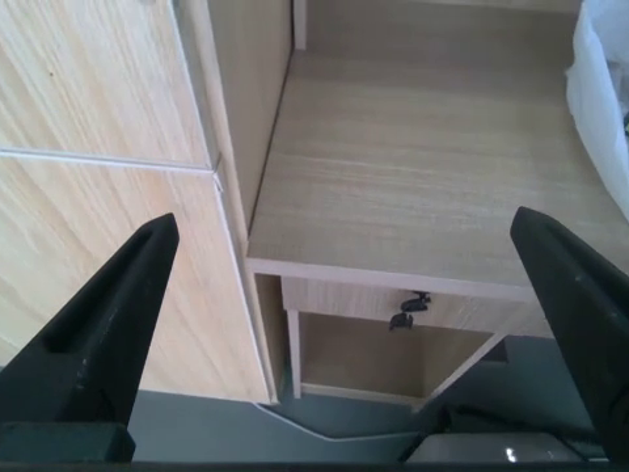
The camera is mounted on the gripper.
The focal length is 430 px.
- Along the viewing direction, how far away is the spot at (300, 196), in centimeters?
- Roughly 44.2 centimeters.
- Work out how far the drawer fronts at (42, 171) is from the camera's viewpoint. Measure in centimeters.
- Roughly 32.8 centimeters.
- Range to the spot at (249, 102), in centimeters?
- Roughly 36.2 centimeters.
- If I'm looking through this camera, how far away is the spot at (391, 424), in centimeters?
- Roughly 100.3 centimeters.
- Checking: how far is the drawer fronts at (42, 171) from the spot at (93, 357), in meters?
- Roughly 0.309 meters.
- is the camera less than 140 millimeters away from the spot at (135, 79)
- No.
